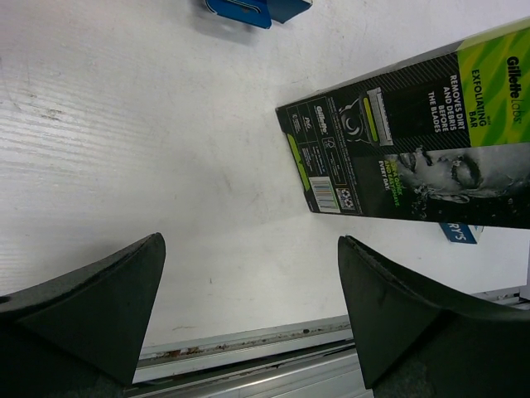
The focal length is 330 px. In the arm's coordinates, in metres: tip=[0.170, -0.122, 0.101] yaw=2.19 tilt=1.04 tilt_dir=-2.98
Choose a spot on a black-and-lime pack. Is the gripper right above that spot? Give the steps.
Black-and-lime pack: pixel (422, 140)
Going straight down, the gripper lands at: (180, 227)
Error right in the image ≈ 0.095 m
Error up in the image ≈ 0.053 m
Image right, in the arm's axes = (cos(yaw), sin(yaw)) = (cos(2.19), sin(2.19)) = (-0.580, 0.814)
Image up, in the arm's axes = (-sin(yaw), cos(yaw)) = (-0.814, -0.580)
Move = error right × image right + error up × image up = 0.095 × (-0.580, 0.814) + 0.053 × (-0.814, -0.580) = (-0.098, 0.047) m
Target = tip + move = (0.170, -0.122) + (-0.098, 0.047) = (0.072, -0.075) m
Length of the move = √((-0.098)² + 0.047²) = 0.109 m
Lined up (within 0.02 m)? 0.109 ≥ 0.02, so no
